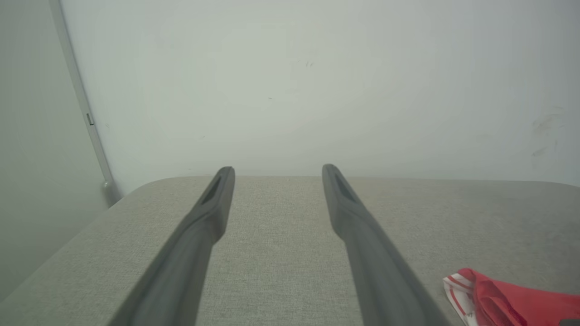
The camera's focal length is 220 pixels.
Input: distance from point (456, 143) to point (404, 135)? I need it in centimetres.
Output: Roughly 16.6 cm.
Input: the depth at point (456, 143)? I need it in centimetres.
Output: Roughly 66.6 cm.
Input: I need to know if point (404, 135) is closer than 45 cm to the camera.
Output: Nope.
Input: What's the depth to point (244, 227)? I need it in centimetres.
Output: Roughly 34.6 cm.
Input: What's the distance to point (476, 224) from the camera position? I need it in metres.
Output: Roughly 0.351 m.
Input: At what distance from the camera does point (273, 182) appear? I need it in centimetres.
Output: Roughly 49.2 cm.
